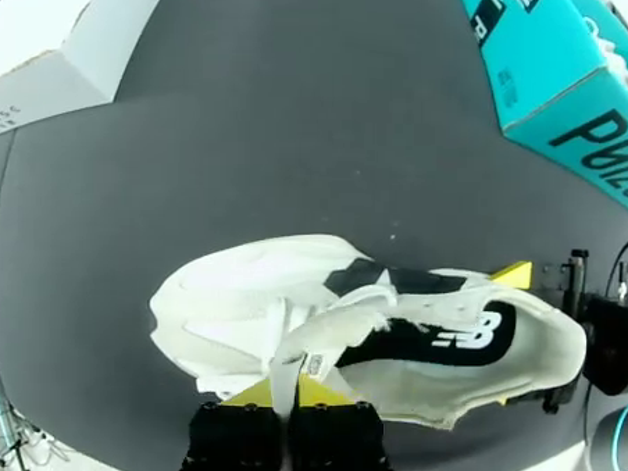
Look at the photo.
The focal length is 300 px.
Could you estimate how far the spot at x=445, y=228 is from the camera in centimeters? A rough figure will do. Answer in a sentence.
It's roughly 23 cm from the lens.

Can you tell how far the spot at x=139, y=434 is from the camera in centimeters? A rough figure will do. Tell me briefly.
About 19 cm.

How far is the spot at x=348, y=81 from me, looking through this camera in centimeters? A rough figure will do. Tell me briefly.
Maybe 24 cm.

